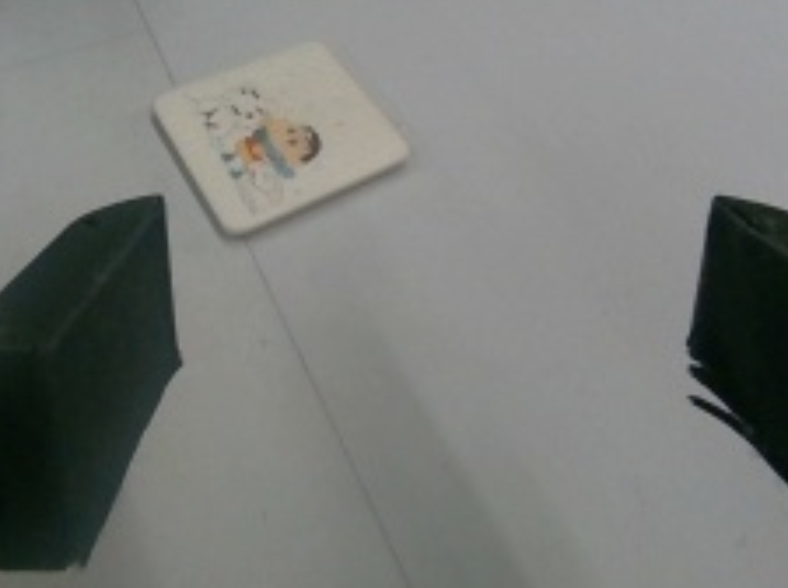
From the lens, the white square card at (278, 131) is about 8.5 inches away.
The span of the white square card at (278, 131) from edge to edge is 2.2 inches.
